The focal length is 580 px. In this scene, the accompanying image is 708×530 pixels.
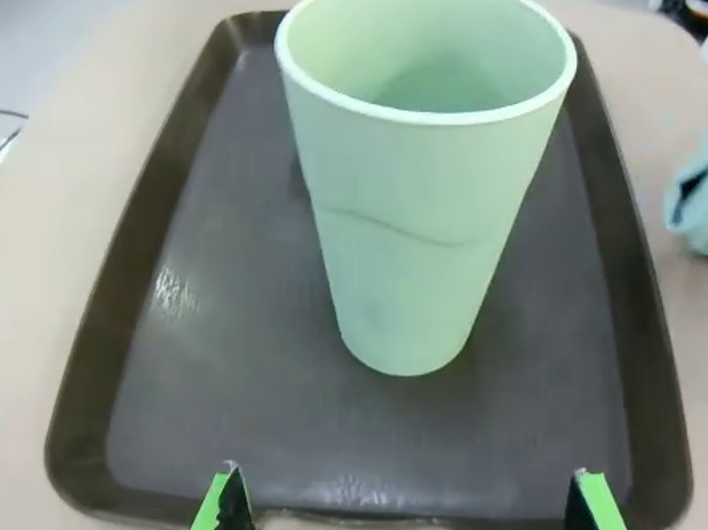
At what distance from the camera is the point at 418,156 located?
0.146 meters

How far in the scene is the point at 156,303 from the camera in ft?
0.982

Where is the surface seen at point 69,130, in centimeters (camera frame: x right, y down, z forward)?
(-21.8, -10.6, 40.3)

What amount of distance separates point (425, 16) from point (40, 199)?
29.3 centimetres

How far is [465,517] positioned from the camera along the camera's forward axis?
224 millimetres

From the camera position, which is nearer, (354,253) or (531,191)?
(354,253)

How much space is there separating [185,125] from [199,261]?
11.0 cm

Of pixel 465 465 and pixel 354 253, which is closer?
pixel 354 253

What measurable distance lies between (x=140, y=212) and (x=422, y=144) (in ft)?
0.739

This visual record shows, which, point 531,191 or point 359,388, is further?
point 531,191

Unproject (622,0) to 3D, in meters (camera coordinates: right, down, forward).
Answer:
(1.185, -1.234, 2.266)

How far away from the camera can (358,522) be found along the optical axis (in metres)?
0.225

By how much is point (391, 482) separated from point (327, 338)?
78mm

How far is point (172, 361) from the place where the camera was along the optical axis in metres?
0.278

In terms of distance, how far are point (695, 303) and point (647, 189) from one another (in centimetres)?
8.7

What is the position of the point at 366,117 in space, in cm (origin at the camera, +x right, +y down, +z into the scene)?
(0.3, -3.6, 14.0)

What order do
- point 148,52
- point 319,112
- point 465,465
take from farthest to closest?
1. point 148,52
2. point 465,465
3. point 319,112

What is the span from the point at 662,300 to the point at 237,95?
1.022 feet

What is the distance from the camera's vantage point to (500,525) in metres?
0.218

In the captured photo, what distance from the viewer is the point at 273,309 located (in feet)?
0.961

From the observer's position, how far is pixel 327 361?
0.274 metres

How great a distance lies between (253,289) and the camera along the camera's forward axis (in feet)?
0.987

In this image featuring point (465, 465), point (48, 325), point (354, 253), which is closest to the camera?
point (354, 253)
